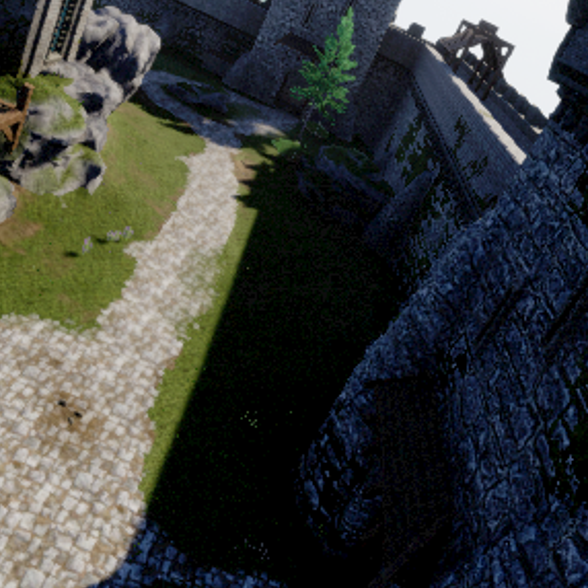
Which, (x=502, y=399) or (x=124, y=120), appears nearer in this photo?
(x=502, y=399)

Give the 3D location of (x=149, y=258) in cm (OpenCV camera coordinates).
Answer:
(-598, -168, 2736)

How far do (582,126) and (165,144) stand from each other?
28.0 metres

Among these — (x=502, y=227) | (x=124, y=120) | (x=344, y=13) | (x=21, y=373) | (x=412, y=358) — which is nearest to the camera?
(x=502, y=227)

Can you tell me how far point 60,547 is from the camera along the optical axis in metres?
16.1

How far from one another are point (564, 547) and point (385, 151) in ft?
158

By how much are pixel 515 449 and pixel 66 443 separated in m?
11.7

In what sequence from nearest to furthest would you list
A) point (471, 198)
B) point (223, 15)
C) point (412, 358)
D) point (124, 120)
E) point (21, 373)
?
point (412, 358), point (21, 373), point (471, 198), point (124, 120), point (223, 15)

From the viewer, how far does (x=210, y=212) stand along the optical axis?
33.4 metres

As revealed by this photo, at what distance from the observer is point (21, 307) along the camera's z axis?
71.0 feet

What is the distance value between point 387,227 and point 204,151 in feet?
40.5

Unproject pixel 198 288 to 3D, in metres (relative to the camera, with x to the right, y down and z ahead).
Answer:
(-3.89, -0.41, 27.19)

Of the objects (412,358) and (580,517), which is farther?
(412,358)

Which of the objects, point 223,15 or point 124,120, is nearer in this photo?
point 124,120

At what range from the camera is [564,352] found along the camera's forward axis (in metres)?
11.7

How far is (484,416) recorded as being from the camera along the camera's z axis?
13.7 m

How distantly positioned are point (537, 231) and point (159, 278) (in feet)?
53.2

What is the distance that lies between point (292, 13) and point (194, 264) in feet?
111

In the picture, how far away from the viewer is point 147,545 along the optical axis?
677 inches

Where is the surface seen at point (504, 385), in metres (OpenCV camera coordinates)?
(4.16, 1.69, 13.30)

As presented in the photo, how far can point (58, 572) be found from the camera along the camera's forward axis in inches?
616

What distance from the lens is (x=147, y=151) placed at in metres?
35.3

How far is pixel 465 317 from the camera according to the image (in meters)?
16.4
